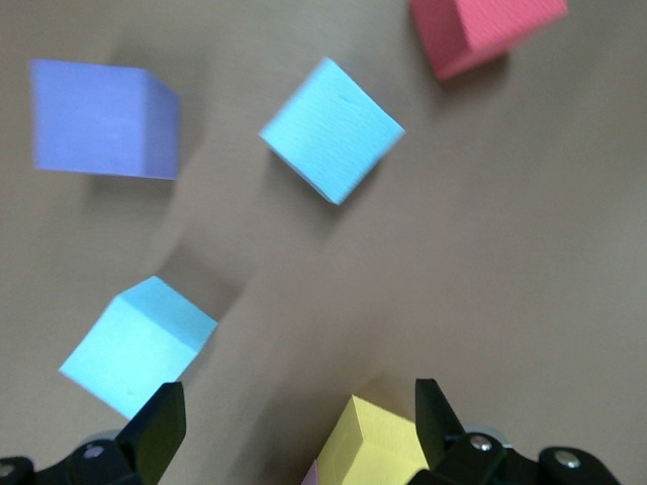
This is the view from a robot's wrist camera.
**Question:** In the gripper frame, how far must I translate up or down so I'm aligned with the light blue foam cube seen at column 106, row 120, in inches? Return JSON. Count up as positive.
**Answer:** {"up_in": 4.8}

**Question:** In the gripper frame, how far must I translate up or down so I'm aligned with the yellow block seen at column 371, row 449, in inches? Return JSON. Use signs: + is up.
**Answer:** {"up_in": -3.2}

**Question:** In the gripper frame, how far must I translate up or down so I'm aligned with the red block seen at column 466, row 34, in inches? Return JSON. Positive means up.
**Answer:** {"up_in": 6.8}

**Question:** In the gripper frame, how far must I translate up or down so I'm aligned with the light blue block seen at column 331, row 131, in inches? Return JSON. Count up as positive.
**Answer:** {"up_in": 4.6}

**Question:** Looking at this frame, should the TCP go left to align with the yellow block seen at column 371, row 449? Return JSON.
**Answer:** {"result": false}

